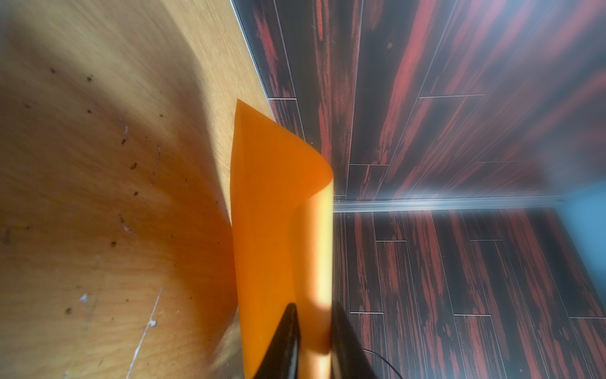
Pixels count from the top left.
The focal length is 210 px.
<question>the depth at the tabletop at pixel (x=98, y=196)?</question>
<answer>95 mm</answer>
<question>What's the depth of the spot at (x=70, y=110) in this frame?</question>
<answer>86 mm</answer>
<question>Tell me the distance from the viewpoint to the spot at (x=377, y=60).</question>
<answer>323 mm</answer>
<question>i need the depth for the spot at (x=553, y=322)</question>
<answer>666 mm</answer>
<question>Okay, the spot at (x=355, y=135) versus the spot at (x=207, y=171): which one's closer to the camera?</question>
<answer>The spot at (x=207, y=171)</answer>
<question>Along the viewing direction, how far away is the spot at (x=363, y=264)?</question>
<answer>776 mm</answer>
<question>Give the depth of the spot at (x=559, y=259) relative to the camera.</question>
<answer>726 mm</answer>
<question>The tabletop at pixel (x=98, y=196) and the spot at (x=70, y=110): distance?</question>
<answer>34 mm</answer>
